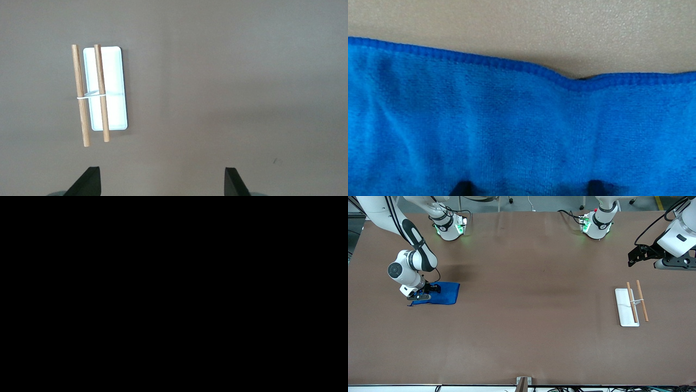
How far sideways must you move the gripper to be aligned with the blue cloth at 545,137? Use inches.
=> 0.4 inches to the right
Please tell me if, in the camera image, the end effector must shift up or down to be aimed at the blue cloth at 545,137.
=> Up
